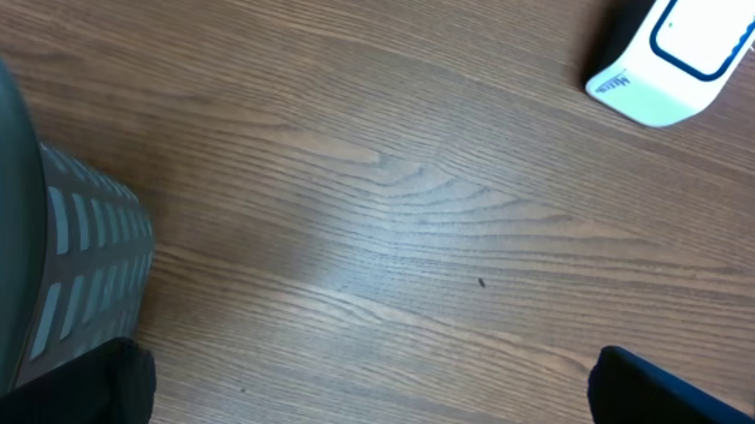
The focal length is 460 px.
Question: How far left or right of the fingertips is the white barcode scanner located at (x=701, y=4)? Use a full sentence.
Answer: In the left-right direction, the white barcode scanner located at (x=701, y=4) is displaced from the claw by 26.3 centimeters to the right.

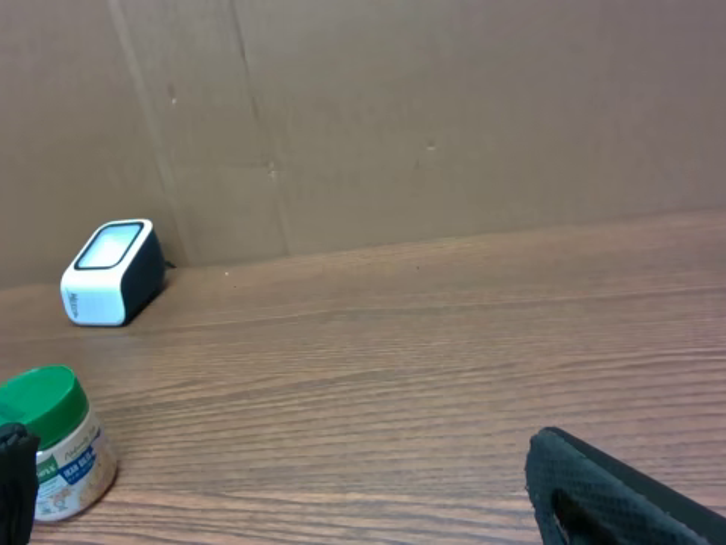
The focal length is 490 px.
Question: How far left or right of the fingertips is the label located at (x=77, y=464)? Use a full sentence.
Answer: In the left-right direction, the label located at (x=77, y=464) is displaced from the claw by 14.3 centimeters to the left.

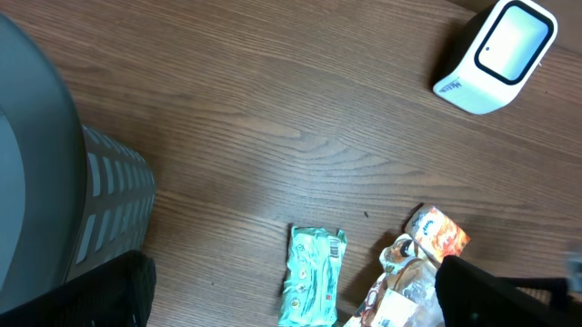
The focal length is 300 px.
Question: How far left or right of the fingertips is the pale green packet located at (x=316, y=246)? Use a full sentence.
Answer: In the left-right direction, the pale green packet located at (x=316, y=246) is displaced from the claw by 3.0 centimeters to the right.

